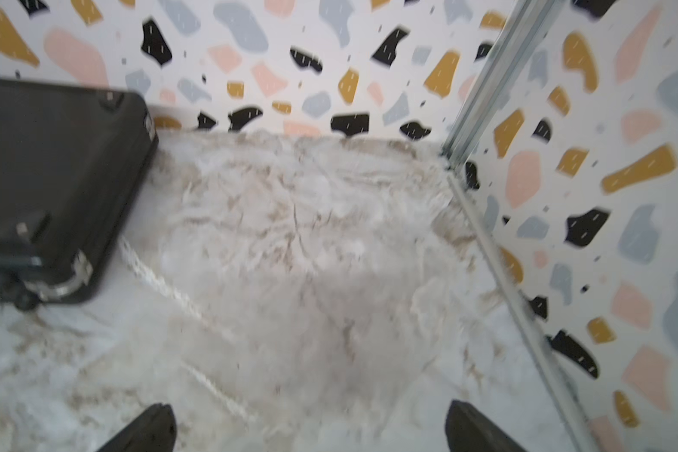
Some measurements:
**Question:** quick check: the black latched case at pixel <27, 158> left or right of the tool tip
**Answer:** Left

**Question:** Looking down the gripper's axis, how far ahead of the tips is the black latched case at pixel <27, 158>?
**Answer:** 175 millimetres

**Question:** In the wrist cam, what up/down offset separates the end effector's pointing axis from the black latched case at pixel <27, 158>?
**Answer:** Up by 47 millimetres

